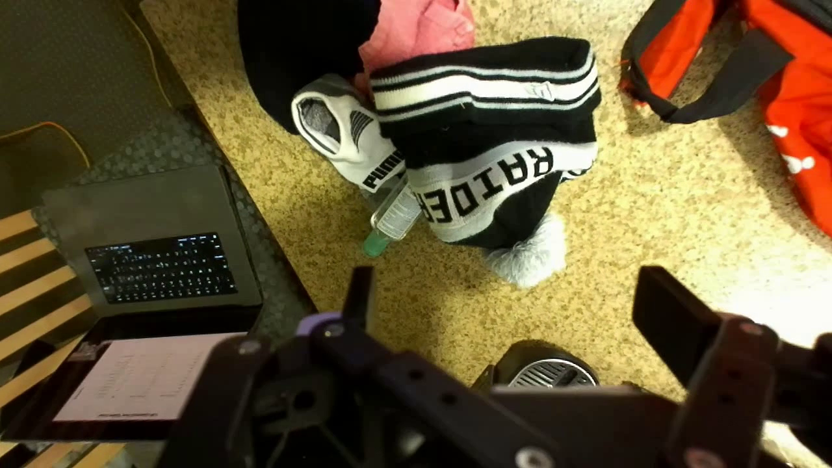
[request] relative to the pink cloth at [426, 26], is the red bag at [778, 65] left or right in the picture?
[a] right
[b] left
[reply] a
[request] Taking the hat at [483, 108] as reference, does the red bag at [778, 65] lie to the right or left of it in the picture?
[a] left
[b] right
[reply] b
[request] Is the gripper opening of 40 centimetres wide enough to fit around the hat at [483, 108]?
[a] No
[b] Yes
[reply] b
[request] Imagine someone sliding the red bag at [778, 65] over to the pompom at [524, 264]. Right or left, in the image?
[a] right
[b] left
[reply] b
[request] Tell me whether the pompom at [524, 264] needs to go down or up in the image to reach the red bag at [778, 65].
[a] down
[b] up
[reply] b
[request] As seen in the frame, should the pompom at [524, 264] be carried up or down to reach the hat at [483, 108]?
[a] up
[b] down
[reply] a
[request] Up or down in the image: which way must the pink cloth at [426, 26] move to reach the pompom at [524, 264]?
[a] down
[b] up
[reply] a
